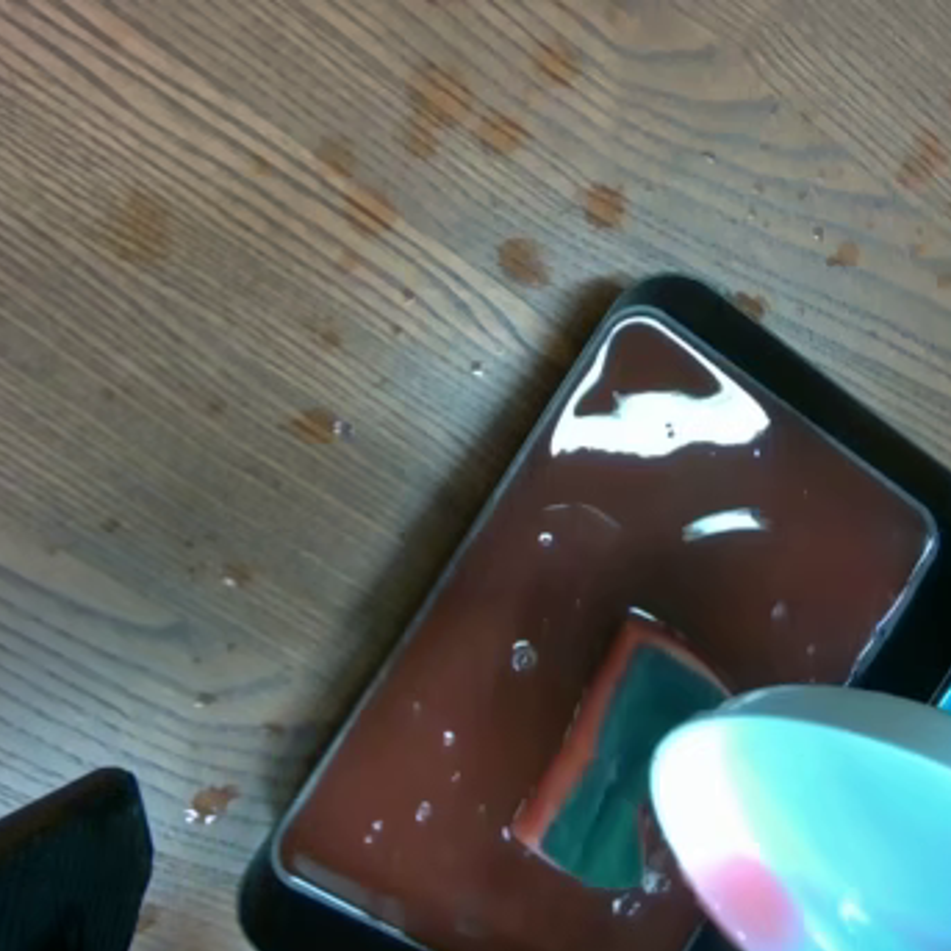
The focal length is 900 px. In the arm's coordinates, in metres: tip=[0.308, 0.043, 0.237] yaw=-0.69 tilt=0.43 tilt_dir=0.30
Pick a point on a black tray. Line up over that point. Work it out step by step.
Black tray: at (309, 932)
Where the gripper would land: (422, 526)
Gap right in the picture ≈ -0.042 m
Gap up in the picture ≈ -0.145 m
Picture right, in the arm's axes = (cos(yaw), sin(yaw)) = (cos(-0.69), sin(-0.69)) = (0.771, -0.637)
Picture up, in the arm's axes = (-sin(yaw), cos(yaw)) = (0.637, 0.771)
Move = gap right × picture right + gap up × picture up = -0.042 × (0.771, -0.637) + (-0.145) × (0.637, 0.771) = (-0.125, -0.085) m
Goal = tip + move = (0.308, 0.043) + (-0.125, -0.085) = (0.183, -0.042) m
Distance to move = √((-0.125)² + (-0.085)²) = 0.151 m
Already lined up (within 0.02 m)? 0.151 ≥ 0.02, so no
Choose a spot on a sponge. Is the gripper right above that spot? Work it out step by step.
Sponge: at (586, 827)
Where the gripper would land: (422, 526)
Gap right in the picture ≈ 0.060 m
Gap up in the picture ≈ -0.117 m
Picture right, in the arm's axes = (cos(yaw), sin(yaw)) = (cos(-0.69), sin(-0.69)) = (0.771, -0.637)
Picture up, in the arm's axes = (-sin(yaw), cos(yaw)) = (0.637, 0.771)
Move = gap right × picture right + gap up × picture up = 0.060 × (0.771, -0.637) + (-0.117) × (0.637, 0.771) = (-0.028, -0.128) m
Goal = tip + move = (0.308, 0.043) + (-0.028, -0.128) = (0.280, -0.085) m
Distance to move = √((-0.028)² + (-0.128)²) = 0.131 m
Lined up (within 0.02 m)? 0.131 ≥ 0.02, so no
